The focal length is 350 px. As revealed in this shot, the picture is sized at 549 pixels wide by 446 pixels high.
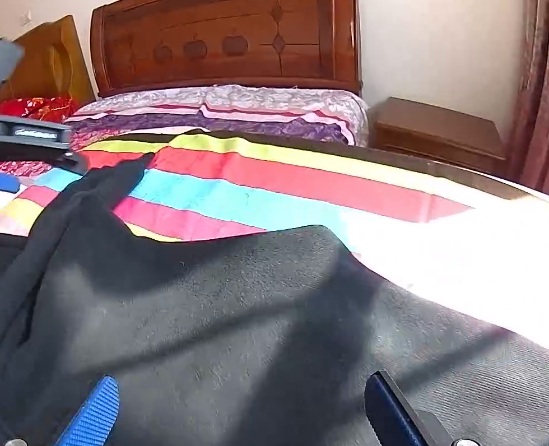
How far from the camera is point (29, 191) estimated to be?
483 mm

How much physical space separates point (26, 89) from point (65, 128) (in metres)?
2.681

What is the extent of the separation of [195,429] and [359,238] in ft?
0.700

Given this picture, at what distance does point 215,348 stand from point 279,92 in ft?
4.378

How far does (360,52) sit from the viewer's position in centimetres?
125.9

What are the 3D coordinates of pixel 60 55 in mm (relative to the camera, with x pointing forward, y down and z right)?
(1802, -1211, -1370)

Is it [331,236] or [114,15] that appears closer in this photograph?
[331,236]

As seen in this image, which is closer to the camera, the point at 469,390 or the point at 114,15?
the point at 469,390

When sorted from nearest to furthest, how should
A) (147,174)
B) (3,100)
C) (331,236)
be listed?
(331,236), (147,174), (3,100)

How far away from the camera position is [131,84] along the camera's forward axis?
1.722 metres

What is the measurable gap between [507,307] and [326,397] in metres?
0.174

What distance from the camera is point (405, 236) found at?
0.305 m

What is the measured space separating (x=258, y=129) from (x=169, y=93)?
0.776 m

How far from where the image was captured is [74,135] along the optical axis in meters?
1.347

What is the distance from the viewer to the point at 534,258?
27.1 centimetres

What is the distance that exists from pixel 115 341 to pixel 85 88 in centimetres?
235.0

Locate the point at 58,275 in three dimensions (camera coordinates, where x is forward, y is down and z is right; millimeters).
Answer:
(245, 38, -180)

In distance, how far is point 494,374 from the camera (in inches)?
6.42

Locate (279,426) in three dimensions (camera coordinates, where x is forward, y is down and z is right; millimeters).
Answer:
(162, 108, 4)

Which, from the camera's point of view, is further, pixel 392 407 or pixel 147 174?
pixel 147 174

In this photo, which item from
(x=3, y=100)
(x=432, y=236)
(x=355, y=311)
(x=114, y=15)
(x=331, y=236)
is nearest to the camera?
(x=355, y=311)

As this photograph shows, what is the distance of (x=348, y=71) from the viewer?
4.203 feet

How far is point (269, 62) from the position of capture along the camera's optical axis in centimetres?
139.0
